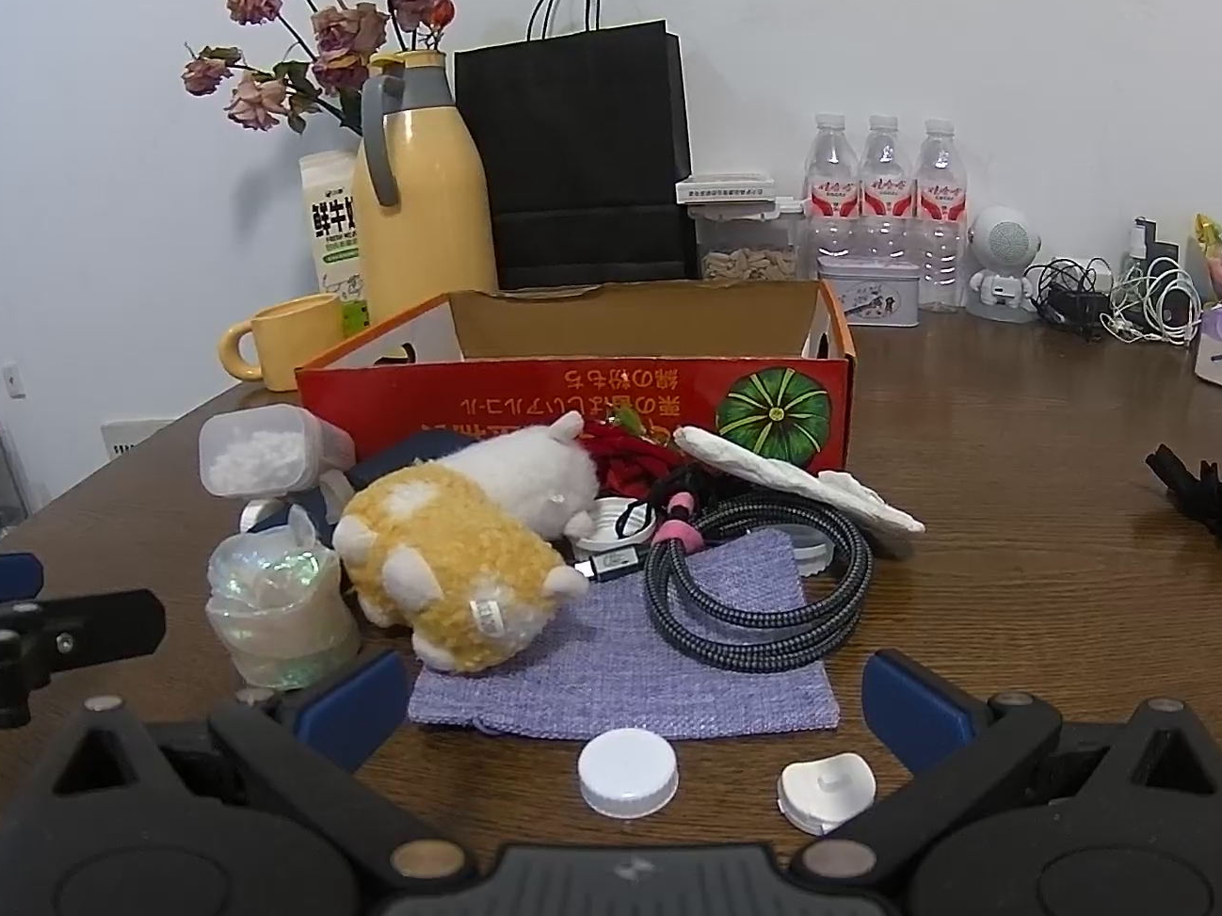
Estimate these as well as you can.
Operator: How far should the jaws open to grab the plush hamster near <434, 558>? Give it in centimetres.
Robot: about 5.0 cm
